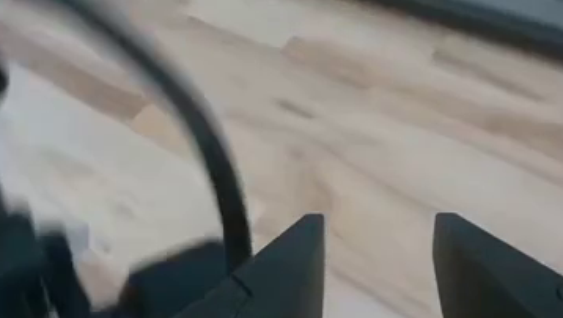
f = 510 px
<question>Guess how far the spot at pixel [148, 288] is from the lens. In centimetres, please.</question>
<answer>18.0</answer>
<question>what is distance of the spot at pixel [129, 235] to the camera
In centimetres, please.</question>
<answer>35.4</answer>
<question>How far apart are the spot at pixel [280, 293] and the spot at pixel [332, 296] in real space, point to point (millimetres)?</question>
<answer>241</answer>
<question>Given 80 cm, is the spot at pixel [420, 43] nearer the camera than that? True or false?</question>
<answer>True</answer>
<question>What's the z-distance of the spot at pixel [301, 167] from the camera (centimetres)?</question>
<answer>36.6</answer>
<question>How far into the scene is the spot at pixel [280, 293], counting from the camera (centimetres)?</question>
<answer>7.1</answer>
